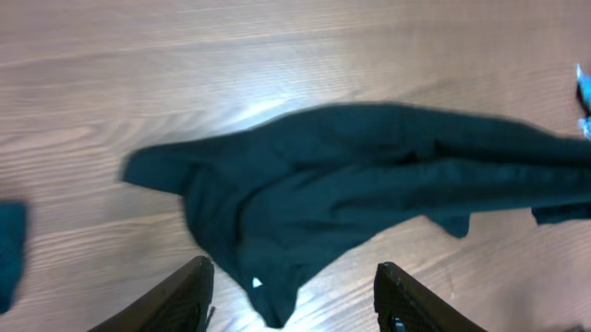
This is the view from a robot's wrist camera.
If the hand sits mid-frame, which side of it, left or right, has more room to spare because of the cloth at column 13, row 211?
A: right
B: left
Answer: A
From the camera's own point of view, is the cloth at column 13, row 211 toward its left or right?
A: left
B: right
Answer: A
